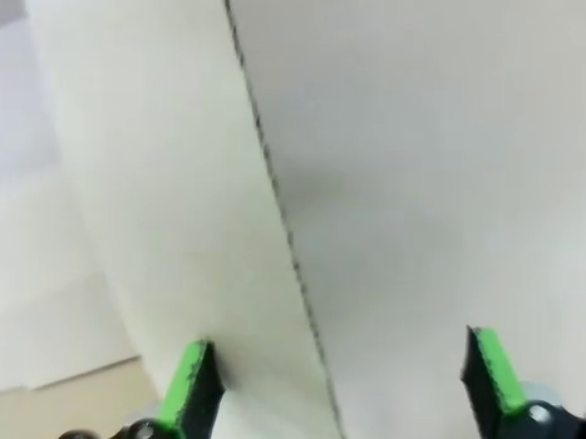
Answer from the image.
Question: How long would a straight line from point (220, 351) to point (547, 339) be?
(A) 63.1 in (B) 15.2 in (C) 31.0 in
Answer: (B) 15.2 in

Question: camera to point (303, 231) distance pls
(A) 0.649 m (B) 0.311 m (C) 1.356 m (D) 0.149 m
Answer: (B) 0.311 m

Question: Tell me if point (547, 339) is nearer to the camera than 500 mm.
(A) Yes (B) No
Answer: (A) Yes

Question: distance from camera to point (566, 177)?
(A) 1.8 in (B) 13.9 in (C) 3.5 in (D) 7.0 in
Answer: (B) 13.9 in

